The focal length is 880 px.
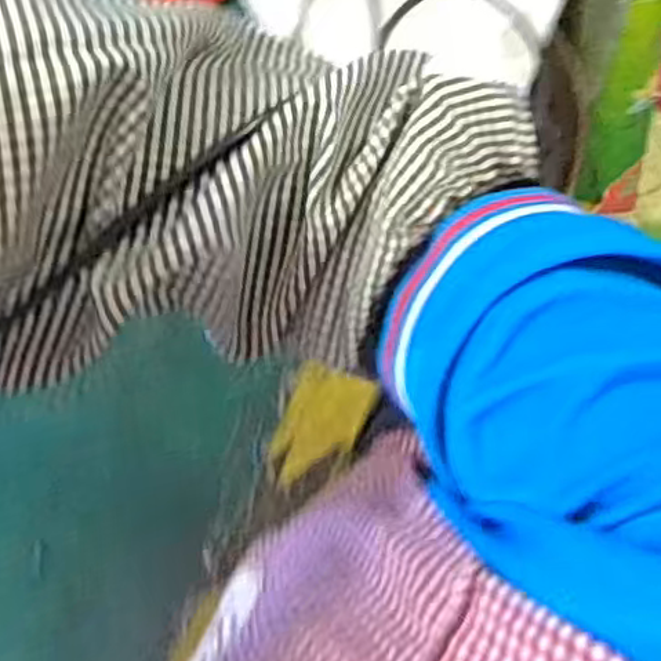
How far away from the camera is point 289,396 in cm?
51.2

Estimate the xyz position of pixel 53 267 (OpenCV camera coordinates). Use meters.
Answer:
(-0.076, -0.019, 0.251)

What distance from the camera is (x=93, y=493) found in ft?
1.706

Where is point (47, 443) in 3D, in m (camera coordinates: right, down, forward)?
(-0.154, 0.057, 0.523)

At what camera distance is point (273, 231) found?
0.282m

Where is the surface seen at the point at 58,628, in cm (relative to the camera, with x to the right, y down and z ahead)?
(-13.9, 15.0, 51.2)

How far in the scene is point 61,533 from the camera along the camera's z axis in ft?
1.703

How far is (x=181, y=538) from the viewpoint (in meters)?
0.511

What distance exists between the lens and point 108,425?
0.521m

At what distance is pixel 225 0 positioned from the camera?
522 millimetres

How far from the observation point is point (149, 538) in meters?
0.513

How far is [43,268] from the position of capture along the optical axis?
0.249 metres
